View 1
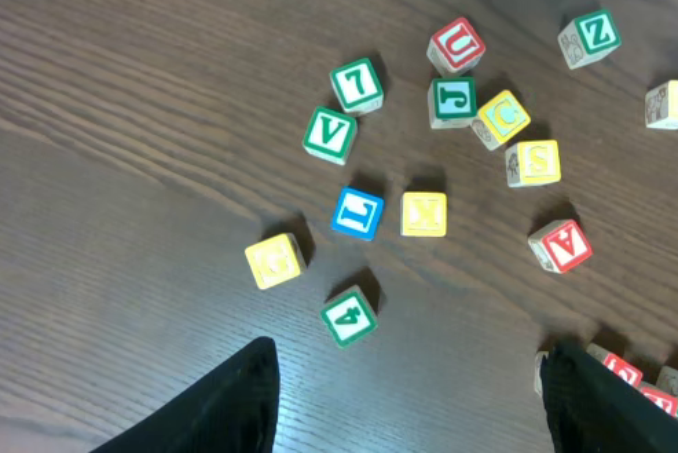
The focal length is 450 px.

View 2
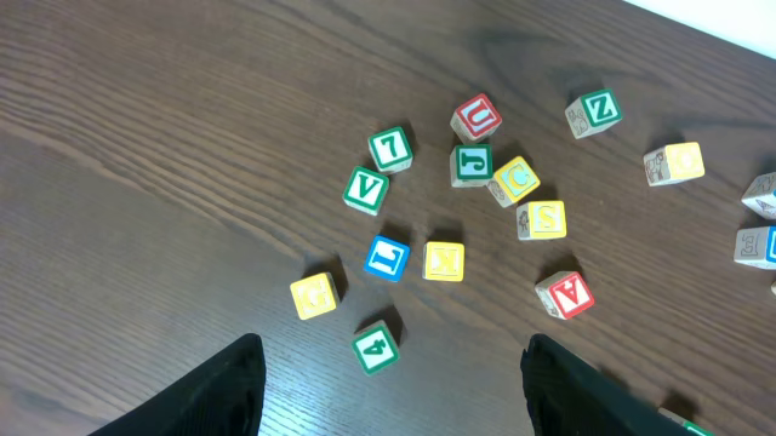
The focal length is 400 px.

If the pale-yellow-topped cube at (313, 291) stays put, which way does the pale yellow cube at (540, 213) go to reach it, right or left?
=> left
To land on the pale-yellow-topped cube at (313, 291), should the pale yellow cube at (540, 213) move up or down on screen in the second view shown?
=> down
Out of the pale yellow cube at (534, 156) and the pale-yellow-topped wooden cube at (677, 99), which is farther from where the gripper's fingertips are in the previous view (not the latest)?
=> the pale-yellow-topped wooden cube
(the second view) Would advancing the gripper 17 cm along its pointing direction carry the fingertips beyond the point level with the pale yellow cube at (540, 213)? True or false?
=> false
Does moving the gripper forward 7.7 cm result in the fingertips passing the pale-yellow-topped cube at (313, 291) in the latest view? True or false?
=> false
